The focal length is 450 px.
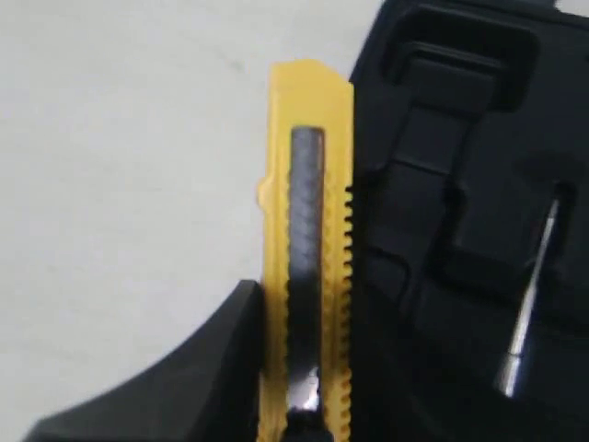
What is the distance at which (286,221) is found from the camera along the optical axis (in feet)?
0.367

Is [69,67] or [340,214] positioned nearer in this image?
[340,214]

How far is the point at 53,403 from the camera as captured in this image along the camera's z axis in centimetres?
17.1

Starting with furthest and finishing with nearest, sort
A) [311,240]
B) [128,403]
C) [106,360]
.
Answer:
[106,360] → [311,240] → [128,403]

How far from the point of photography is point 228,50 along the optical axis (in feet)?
0.681

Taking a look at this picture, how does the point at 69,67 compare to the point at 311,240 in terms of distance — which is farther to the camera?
the point at 69,67

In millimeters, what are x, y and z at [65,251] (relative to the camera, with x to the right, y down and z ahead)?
(-94, 20, 188)

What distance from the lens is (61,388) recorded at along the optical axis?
0.172 m

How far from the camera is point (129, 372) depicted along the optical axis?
6.73 inches

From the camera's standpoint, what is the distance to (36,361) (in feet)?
0.579

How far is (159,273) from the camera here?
18.1cm

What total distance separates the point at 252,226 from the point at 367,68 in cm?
7.4

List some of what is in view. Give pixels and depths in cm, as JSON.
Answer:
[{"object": "knife", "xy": [308, 231], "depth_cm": 11.1}]

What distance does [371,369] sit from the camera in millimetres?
92

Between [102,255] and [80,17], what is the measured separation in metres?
0.122

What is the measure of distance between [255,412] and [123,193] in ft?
0.382

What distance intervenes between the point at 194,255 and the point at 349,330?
0.088m

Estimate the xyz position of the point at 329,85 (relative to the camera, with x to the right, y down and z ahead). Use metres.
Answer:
(0.009, -0.029, 0.112)
